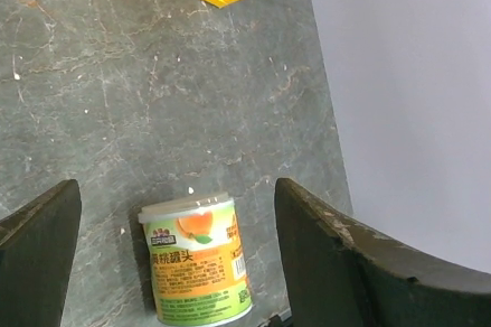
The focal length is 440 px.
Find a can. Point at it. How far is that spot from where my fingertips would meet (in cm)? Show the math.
Where the fingertips would meet: at (175, 189), depth ≈ 14.9 cm
Can: at (201, 289), depth ≈ 30.6 cm
Forward = object depth − fingertip depth = 30.6 − 14.9 = 15.7 cm
Right of the fingertips ≈ 1.6 cm
Down from the fingertips ≈ 9.1 cm
Total distance = √(forward² + right² + down²) = √(15.7² + 1.6² + 9.1²) = 18.2 cm
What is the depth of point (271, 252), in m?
0.513
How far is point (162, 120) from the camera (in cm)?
40.8
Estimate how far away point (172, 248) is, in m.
0.312
